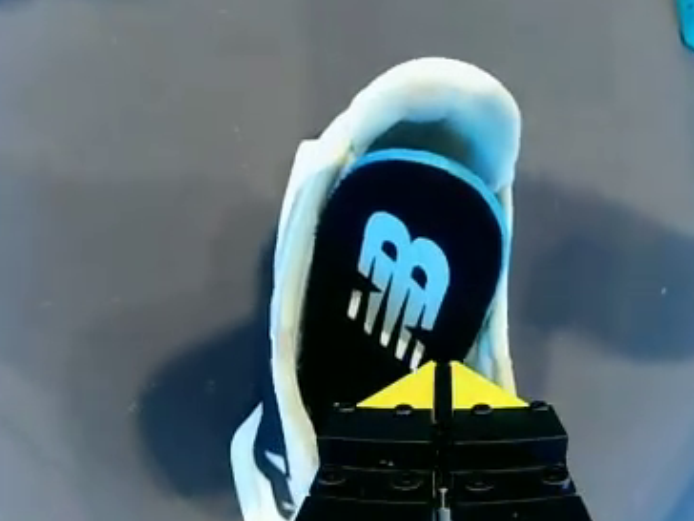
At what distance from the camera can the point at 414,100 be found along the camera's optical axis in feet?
0.307

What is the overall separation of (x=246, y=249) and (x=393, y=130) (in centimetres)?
11.8

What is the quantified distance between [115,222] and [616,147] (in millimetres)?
318

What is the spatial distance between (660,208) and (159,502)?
1.295 feet

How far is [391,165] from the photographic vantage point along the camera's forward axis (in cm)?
10.3

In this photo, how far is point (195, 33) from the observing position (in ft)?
0.635

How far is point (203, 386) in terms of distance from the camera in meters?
0.196

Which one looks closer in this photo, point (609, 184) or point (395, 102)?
point (395, 102)

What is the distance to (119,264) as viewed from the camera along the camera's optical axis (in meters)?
0.191

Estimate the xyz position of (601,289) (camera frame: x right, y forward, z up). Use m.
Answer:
(0.161, 0.221, -0.022)

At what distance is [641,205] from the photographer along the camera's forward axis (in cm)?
22.5

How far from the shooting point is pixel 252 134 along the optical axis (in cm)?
19.8

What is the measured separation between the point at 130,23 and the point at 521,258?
0.909 ft

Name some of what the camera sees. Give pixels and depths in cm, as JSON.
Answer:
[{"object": "insole", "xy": [389, 273], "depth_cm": 12.0}]

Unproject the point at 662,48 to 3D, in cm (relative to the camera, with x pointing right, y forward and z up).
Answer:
(26.5, 23.1, 18.4)

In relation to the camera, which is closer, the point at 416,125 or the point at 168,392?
the point at 416,125

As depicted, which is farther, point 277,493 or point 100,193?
point 100,193

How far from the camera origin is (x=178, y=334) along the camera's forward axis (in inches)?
7.67
